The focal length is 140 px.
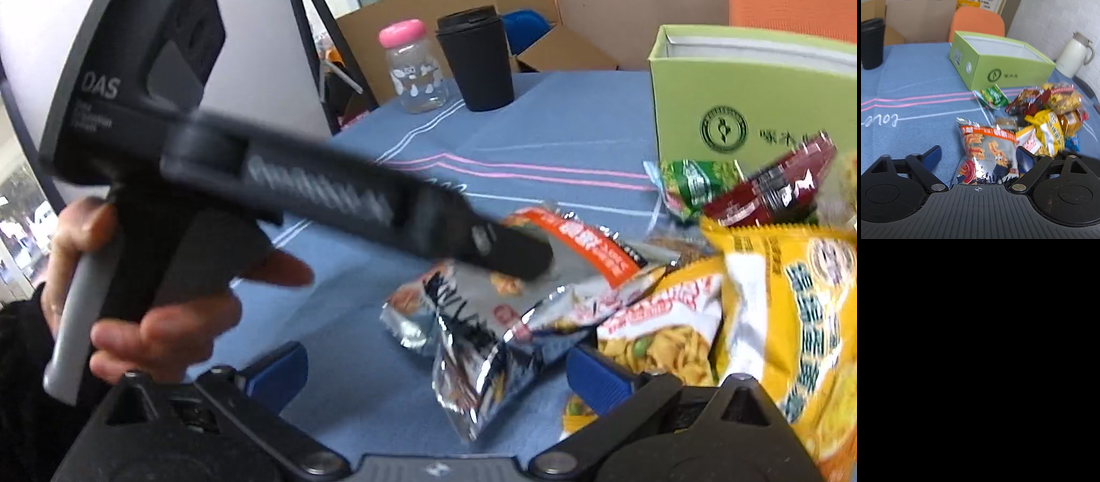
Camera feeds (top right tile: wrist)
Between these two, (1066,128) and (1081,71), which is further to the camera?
(1081,71)

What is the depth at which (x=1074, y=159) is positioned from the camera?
0.267 ft

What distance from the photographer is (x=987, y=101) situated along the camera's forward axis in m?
0.26

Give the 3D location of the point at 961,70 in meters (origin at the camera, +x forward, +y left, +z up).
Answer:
(0.307, 0.045, 0.117)

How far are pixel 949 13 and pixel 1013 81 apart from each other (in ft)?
2.19

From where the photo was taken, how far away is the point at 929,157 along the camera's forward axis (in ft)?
0.37

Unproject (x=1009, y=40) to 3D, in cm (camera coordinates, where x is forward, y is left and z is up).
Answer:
(40.2, -9.7, 26.7)

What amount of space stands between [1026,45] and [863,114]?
529mm

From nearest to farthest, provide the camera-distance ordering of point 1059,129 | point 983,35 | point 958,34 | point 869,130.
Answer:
point 869,130 → point 1059,129 → point 958,34 → point 983,35

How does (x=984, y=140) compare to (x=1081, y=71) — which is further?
(x=1081, y=71)

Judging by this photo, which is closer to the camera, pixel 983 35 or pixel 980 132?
pixel 980 132

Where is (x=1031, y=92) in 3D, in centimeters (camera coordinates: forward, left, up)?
(24.0, -9.5, 4.9)

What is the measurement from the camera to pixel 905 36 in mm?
593

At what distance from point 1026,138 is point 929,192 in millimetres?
173

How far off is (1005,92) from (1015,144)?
0.17m

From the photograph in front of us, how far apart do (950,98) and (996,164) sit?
0.16 meters

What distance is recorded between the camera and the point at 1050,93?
234mm

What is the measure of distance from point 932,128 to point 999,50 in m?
0.35

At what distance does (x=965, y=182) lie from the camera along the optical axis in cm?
13.4

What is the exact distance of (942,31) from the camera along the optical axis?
696 mm

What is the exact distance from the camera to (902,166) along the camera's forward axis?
0.08 m

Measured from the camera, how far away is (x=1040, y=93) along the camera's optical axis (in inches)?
8.90

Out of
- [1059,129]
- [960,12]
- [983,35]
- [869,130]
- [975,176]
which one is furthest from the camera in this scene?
[960,12]
